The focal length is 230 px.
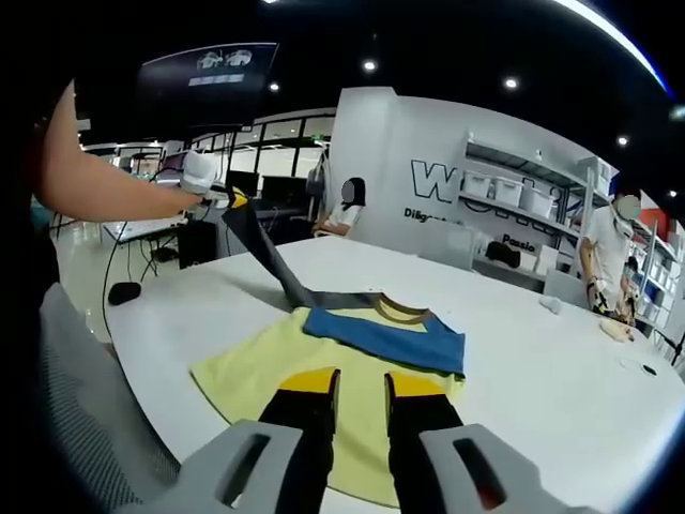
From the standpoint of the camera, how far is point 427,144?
2.39m

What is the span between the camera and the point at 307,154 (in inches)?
134.97

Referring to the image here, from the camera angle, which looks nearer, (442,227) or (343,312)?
(343,312)

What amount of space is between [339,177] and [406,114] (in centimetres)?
124.2

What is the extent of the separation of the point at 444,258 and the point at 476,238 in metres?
0.52

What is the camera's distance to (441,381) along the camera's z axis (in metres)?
0.31

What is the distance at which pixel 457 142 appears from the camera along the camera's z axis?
7.376ft

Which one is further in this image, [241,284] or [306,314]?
[241,284]

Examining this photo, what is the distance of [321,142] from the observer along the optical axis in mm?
3300

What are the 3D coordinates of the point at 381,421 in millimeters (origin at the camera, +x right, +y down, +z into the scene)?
(32, 188, 230)

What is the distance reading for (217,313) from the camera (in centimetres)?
38.3

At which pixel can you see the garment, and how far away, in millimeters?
(360, 409), 245 millimeters

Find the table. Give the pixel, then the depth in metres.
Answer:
[535, 375], 0.316 metres

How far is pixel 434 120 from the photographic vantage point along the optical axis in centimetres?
227.7

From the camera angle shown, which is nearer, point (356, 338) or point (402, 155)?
point (356, 338)

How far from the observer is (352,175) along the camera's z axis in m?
2.60

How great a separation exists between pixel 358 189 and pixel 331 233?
0.53 m

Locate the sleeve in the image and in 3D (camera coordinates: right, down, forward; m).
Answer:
(268, 257), at (-0.192, -0.024, 0.470)

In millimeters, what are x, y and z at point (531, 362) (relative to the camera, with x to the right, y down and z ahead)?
(392, 210, 358)

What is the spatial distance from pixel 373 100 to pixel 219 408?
3.12 metres
